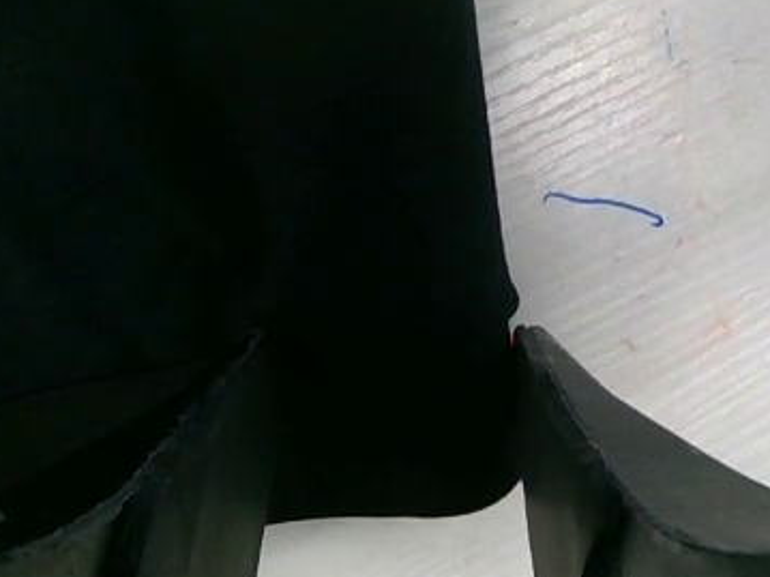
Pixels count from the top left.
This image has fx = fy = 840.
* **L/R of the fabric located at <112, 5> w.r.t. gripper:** Left.
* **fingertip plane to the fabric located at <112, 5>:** 0.031 metres.
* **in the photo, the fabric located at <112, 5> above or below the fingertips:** Above.
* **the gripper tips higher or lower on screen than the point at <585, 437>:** Higher.
